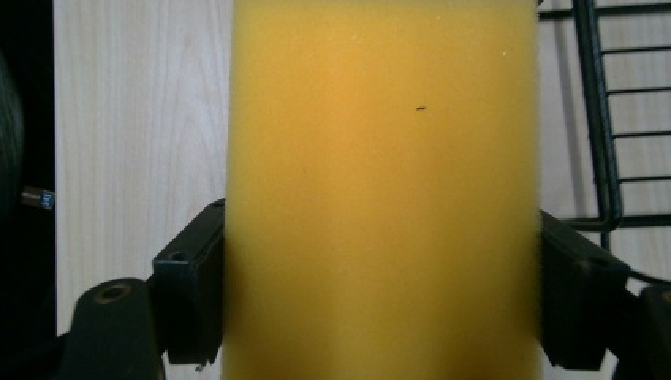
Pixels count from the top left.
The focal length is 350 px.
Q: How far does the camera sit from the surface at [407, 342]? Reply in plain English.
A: The camera is 2.5 inches from the surface at [407, 342].
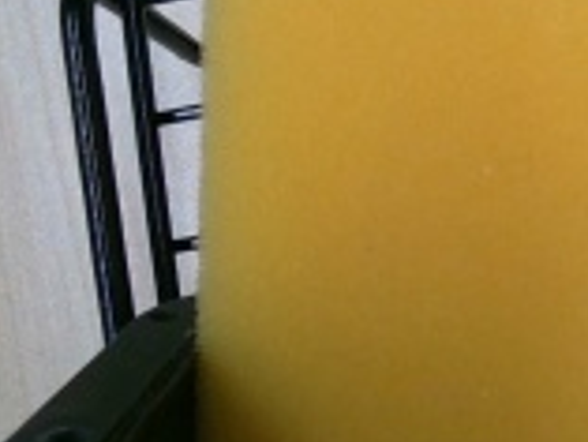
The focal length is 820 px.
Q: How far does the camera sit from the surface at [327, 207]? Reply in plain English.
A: The camera is 2.7 inches from the surface at [327, 207].
